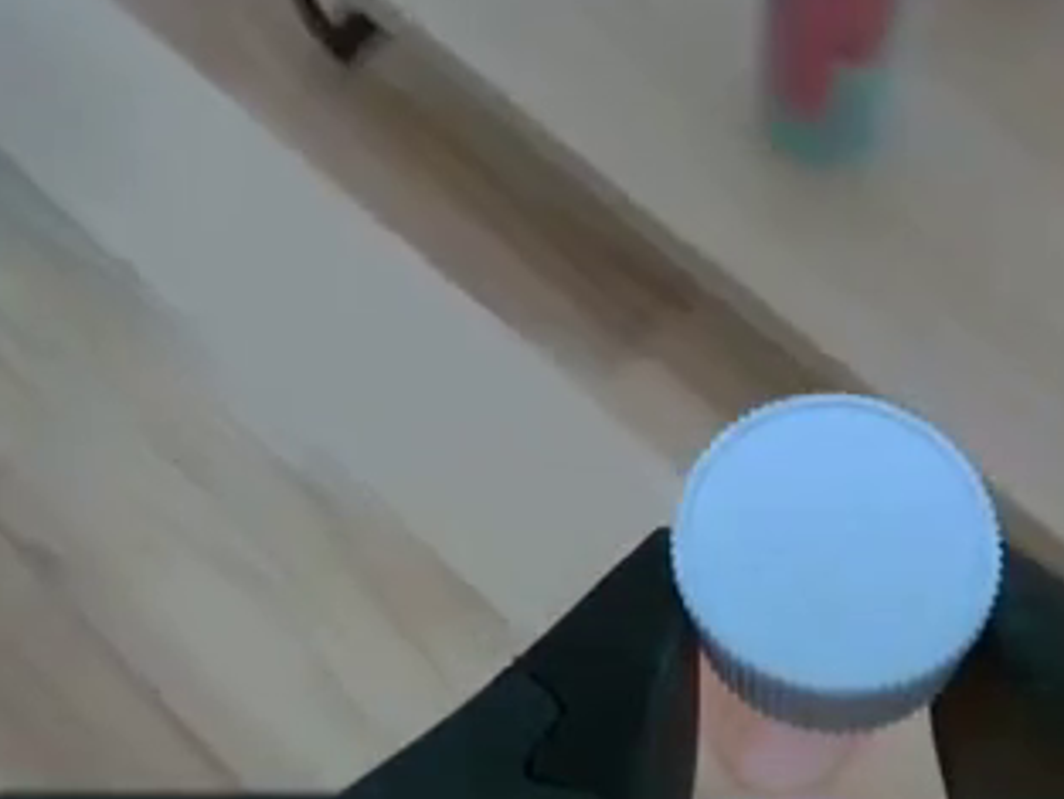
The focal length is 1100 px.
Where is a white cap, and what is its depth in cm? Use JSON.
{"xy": [837, 552], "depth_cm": 9.1}
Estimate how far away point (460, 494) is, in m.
0.223
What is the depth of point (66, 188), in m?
0.253
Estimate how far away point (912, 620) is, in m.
0.088
